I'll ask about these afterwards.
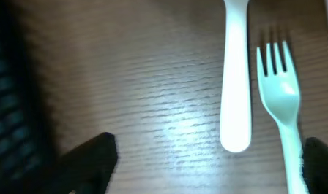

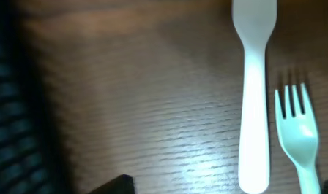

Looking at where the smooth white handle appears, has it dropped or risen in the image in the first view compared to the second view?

risen

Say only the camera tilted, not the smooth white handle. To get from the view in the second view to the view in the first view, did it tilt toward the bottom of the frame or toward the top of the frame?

toward the bottom of the frame

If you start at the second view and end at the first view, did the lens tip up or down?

down

